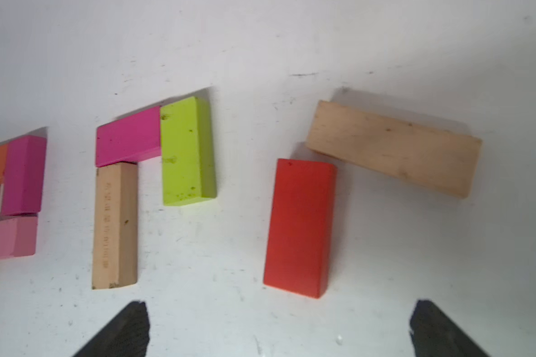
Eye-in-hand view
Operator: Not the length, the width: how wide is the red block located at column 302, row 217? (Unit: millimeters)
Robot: The red block located at column 302, row 217: about 31 millimeters.
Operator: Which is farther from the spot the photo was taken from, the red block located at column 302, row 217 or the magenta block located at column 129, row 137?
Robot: Probably the magenta block.
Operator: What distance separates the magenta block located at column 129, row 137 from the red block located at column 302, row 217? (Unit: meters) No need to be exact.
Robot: ~0.13 meters
